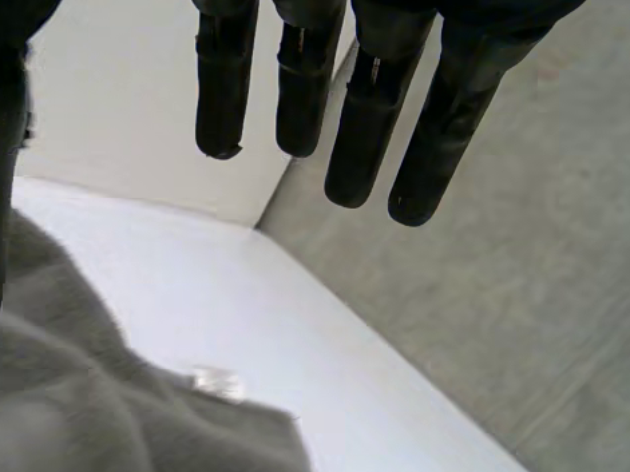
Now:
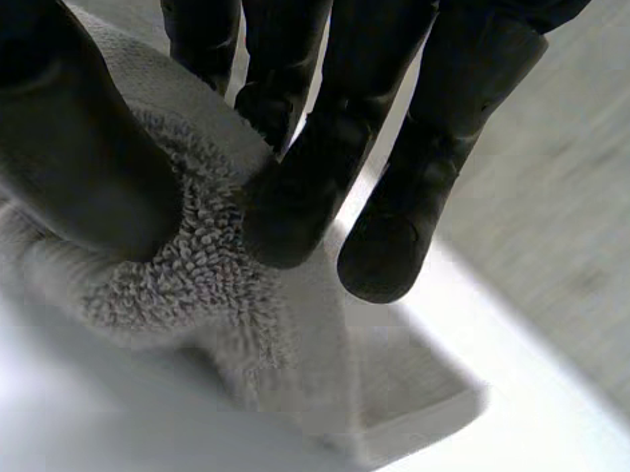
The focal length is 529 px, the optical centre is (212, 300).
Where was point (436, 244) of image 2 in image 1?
out of view
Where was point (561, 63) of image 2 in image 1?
out of view
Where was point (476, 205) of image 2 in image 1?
[600, 468]
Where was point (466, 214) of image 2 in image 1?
out of view
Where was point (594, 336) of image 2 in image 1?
out of view
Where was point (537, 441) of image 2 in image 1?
out of view
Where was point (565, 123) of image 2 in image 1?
out of view
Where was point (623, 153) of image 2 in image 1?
out of view
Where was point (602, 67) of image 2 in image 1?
out of view
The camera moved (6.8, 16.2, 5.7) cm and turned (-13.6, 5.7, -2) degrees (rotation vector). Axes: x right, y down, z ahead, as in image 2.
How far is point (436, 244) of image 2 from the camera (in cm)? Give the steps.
Same point in image 1: out of view, so can't triangulate
Estimated depth ≈ 61.6 cm
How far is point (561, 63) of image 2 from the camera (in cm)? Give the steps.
Same point in image 1: out of view, so can't triangulate
Estimated depth ≈ 52.9 cm
